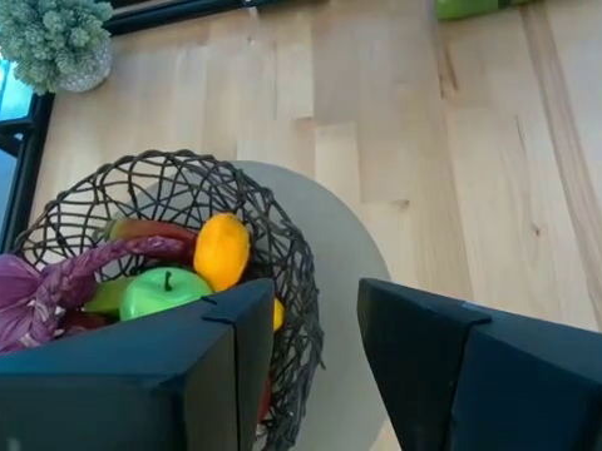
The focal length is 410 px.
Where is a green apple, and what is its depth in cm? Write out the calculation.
Pixel: (167, 287)
Edges: (122, 300), (201, 277)
Span in the image = sqrt((201 - 122)^2 + (300 - 277)^2) = 82 px
Physical span ≈ 6.8 cm
Distance from the camera = focal length * physical span / span in the image = 410 * 6.8 / 82 = 34.0 cm
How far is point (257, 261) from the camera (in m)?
0.411
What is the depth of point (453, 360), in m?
0.069
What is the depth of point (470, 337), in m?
0.064
